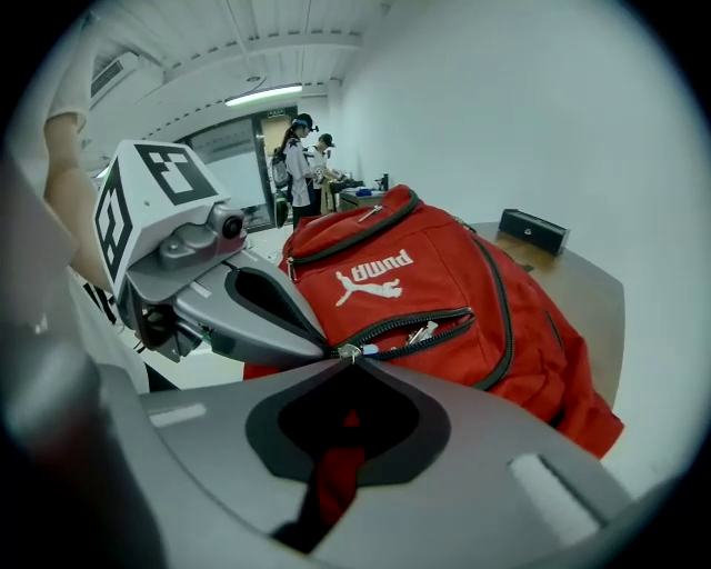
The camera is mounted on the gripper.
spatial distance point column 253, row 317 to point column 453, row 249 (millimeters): 186
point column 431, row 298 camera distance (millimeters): 141
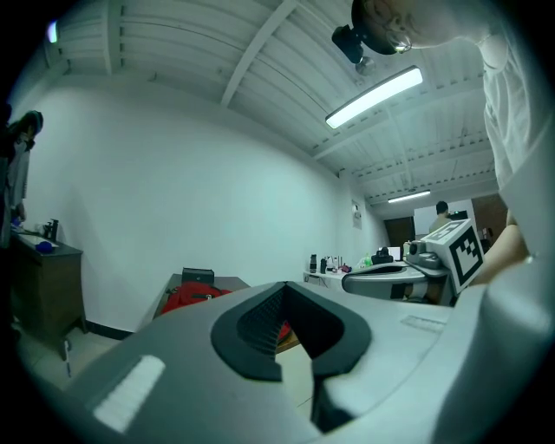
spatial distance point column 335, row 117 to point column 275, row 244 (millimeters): 1643
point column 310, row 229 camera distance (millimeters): 1941
